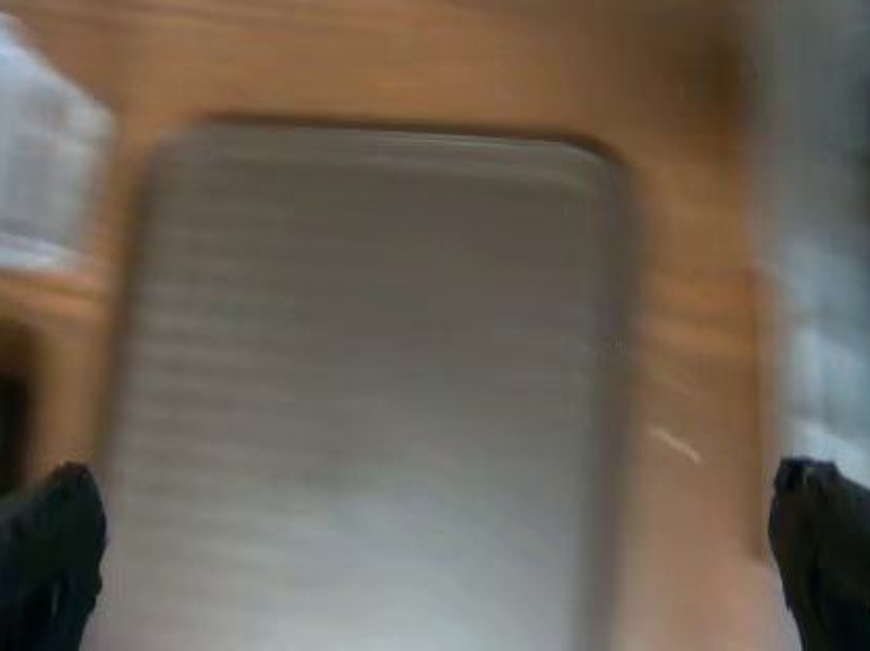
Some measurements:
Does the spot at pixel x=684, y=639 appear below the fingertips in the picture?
Yes.
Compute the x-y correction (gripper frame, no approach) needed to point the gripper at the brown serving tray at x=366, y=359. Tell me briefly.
Move 33 mm to the left and 132 mm down.
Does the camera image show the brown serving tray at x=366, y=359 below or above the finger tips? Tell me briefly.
The brown serving tray at x=366, y=359 appears above the finger tips in the camera image.
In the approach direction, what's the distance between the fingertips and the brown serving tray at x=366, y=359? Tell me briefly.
255 mm ahead.
